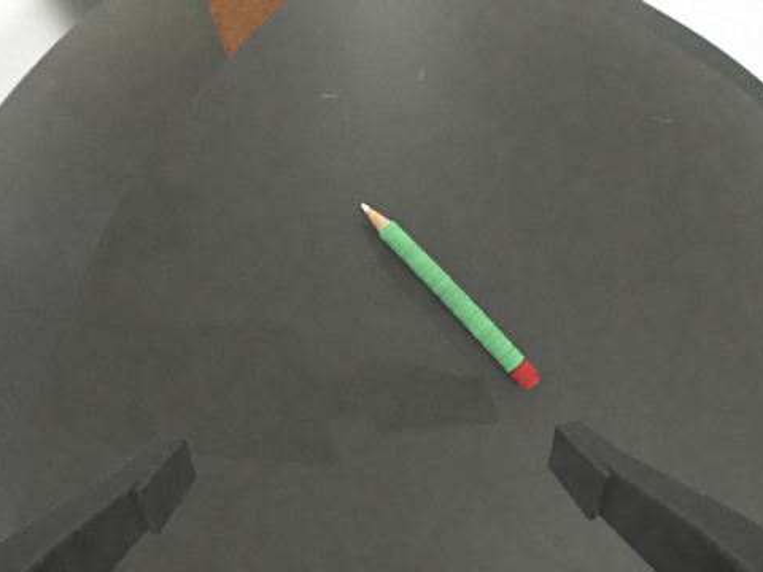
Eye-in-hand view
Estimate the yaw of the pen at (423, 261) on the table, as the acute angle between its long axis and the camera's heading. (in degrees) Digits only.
42

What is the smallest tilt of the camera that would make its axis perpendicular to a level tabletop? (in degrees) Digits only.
21

